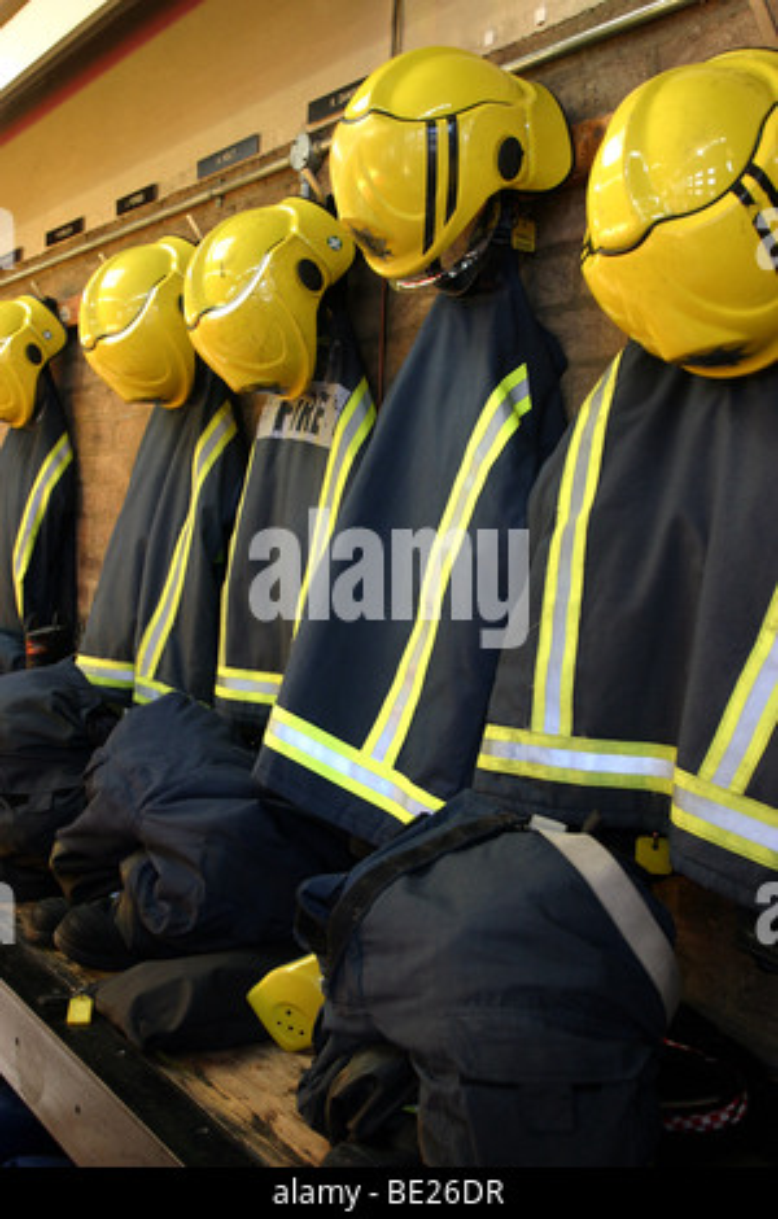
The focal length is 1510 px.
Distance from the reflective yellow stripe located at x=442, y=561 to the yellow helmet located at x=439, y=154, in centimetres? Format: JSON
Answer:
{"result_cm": 52.2}
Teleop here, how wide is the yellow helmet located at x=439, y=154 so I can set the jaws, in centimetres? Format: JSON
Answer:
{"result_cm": 22.8}
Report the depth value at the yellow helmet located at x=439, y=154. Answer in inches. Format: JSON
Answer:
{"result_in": 75.7}
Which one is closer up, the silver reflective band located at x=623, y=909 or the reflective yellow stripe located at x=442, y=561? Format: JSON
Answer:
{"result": "silver reflective band"}
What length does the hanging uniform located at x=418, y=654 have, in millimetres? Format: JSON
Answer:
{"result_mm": 798}
